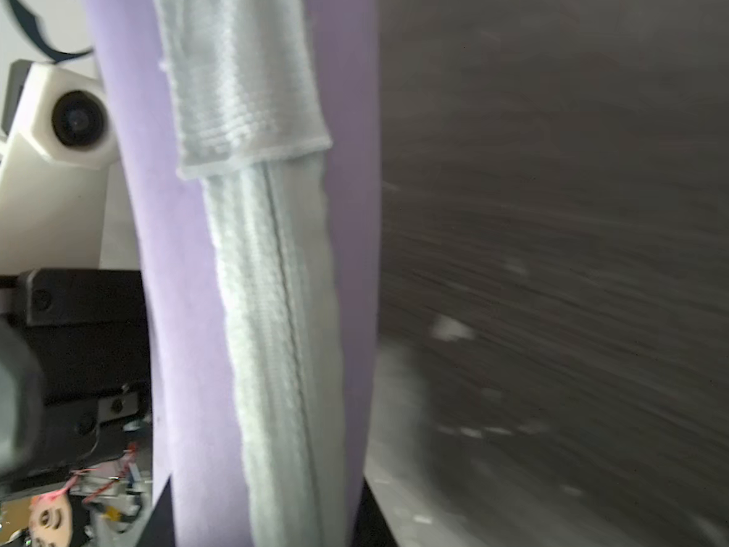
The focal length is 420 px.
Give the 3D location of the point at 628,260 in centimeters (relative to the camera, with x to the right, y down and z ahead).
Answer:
(5.6, -0.3, 10.5)

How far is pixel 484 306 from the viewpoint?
0.132m

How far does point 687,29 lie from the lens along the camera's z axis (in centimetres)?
9.3

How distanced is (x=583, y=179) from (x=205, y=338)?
95 millimetres

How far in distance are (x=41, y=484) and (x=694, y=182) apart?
0.198m

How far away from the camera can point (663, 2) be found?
9.5cm

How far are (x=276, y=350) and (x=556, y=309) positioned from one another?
0.084 m

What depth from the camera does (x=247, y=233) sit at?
0.180ft

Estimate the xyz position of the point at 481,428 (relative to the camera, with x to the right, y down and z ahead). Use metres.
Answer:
(0.033, 0.043, 0.137)

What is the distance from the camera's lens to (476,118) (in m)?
0.127

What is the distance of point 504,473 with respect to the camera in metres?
0.133

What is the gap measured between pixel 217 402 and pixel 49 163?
0.442 feet

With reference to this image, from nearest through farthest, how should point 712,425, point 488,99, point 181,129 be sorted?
point 181,129
point 712,425
point 488,99

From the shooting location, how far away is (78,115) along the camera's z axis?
0.136m

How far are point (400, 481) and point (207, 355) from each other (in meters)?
0.126

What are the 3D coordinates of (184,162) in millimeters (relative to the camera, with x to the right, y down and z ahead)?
(-25, -14, 52)

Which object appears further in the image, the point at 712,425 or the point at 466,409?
the point at 466,409

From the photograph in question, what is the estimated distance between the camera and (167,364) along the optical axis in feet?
0.194

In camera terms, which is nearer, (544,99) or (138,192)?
(138,192)

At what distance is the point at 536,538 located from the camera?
12.7 centimetres

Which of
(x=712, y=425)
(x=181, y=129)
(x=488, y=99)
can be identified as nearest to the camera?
(x=181, y=129)

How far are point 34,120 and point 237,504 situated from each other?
5.58 inches
